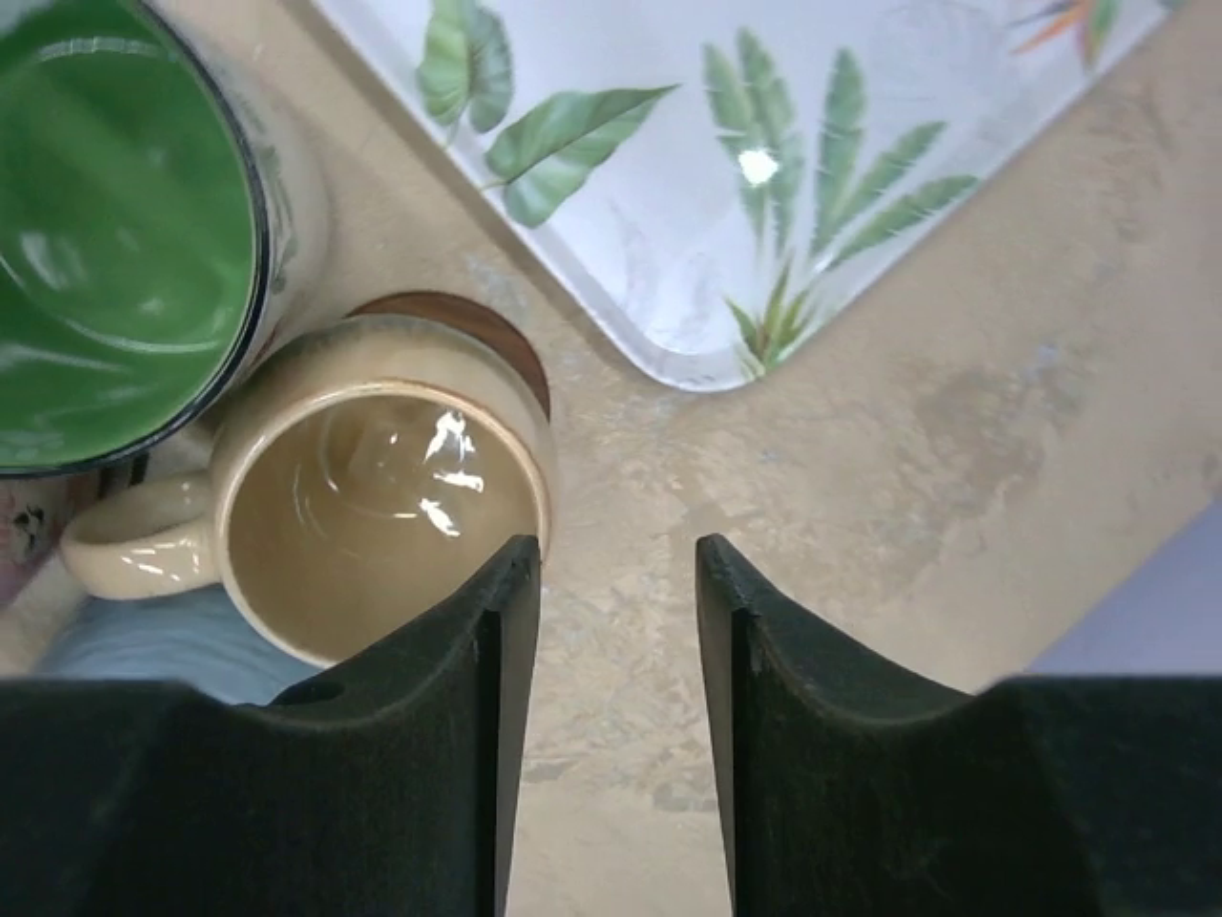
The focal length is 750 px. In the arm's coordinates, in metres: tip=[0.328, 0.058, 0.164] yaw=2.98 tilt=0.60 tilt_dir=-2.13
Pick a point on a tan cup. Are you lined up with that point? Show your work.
Tan cup: at (384, 453)
Going straight down, the gripper lands at: (521, 385)
Offset right in the picture ≈ -0.052 m
Offset up in the picture ≈ -0.022 m
Picture right, in the arm's axes = (cos(yaw), sin(yaw)) = (cos(2.98), sin(2.98)) = (-0.987, 0.161)
Picture up, in the arm's axes = (-sin(yaw), cos(yaw)) = (-0.161, -0.987)
Move = offset right * picture right + offset up * picture up = -0.052 * (-0.987, 0.161) + (-0.022) * (-0.161, -0.987) = (0.055, 0.013) m
New position = tip + move = (0.328, 0.058) + (0.055, 0.013) = (0.383, 0.071) m
Length of the move = sqrt(0.055^2 + 0.013^2) = 0.057 m
Lined up (within 0.02 m)? 0.057 >= 0.02, so no
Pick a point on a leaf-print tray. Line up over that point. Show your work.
Leaf-print tray: at (718, 167)
Going straight down, the gripper lands at: (521, 385)
Offset right in the picture ≈ 0.076 m
Offset up in the picture ≈ 0.077 m
Picture right, in the arm's axes = (cos(yaw), sin(yaw)) = (cos(2.98), sin(2.98)) = (-0.987, 0.161)
Picture up, in the arm's axes = (-sin(yaw), cos(yaw)) = (-0.161, -0.987)
Move = offset right * picture right + offset up * picture up = 0.076 * (-0.987, 0.161) + 0.077 * (-0.161, -0.987) = (-0.087, -0.064) m
New position = tip + move = (0.328, 0.058) + (-0.087, -0.064) = (0.241, -0.006) m
Length of the move = sqrt((-0.087)^2 + (-0.064)^2) = 0.108 m
Lined up to begin with (within 0.02 m)? 0.108 >= 0.02, so no
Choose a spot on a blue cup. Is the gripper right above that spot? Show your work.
Blue cup: at (188, 639)
Going straight down, the gripper lands at: (521, 385)
Offset right in the picture ≈ -0.108 m
Offset up in the picture ≈ -0.052 m
Picture right, in the arm's axes = (cos(yaw), sin(yaw)) = (cos(2.98), sin(2.98)) = (-0.987, 0.161)
Picture up, in the arm's axes = (-sin(yaw), cos(yaw)) = (-0.161, -0.987)
Move = offset right * picture right + offset up * picture up = -0.108 * (-0.987, 0.161) + (-0.052) * (-0.161, -0.987) = (0.115, 0.034) m
New position = tip + move = (0.328, 0.058) + (0.115, 0.034) = (0.443, 0.092) m
Length of the move = sqrt(0.115^2 + 0.034^2) = 0.120 m
Lined up (within 0.02 m)? 0.120 >= 0.02, so no
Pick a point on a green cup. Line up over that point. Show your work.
Green cup: at (163, 201)
Going straight down, the gripper lands at: (521, 385)
Offset right in the picture ≈ -0.109 m
Offset up in the picture ≈ 0.067 m
Picture right, in the arm's axes = (cos(yaw), sin(yaw)) = (cos(2.98), sin(2.98)) = (-0.987, 0.161)
Picture up, in the arm's axes = (-sin(yaw), cos(yaw)) = (-0.161, -0.987)
Move = offset right * picture right + offset up * picture up = -0.109 * (-0.987, 0.161) + 0.067 * (-0.161, -0.987) = (0.097, -0.084) m
New position = tip + move = (0.328, 0.058) + (0.097, -0.084) = (0.425, -0.026) m
Length of the move = sqrt(0.097^2 + (-0.084)^2) = 0.128 m
Lined up to begin with (within 0.02 m)? 0.128 >= 0.02, so no
